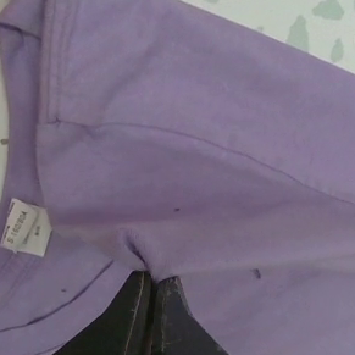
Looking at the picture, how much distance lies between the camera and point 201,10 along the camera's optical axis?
25.5 cm

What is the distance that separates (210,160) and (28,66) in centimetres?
10.5

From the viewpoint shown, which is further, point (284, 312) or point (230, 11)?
point (284, 312)

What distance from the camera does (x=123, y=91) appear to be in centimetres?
24.7

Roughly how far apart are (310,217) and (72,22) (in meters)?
0.170

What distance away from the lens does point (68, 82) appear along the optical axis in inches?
9.33

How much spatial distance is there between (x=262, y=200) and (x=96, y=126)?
104mm

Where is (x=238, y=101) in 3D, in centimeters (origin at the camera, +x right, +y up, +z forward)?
(3.4, 4.2, 26.6)

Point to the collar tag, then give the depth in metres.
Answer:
[25,227], 0.241 metres

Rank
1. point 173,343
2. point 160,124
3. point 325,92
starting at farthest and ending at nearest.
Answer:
point 325,92 > point 160,124 > point 173,343

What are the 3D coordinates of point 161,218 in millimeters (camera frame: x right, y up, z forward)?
(-9, -23, 265)

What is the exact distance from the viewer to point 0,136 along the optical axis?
0.237 meters

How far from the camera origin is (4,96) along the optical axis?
0.236 meters

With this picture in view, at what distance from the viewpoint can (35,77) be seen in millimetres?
236

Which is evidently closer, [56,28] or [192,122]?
[56,28]

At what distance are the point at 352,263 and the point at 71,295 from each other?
0.562 ft

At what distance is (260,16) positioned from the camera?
0.883ft

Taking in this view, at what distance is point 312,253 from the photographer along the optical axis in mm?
280
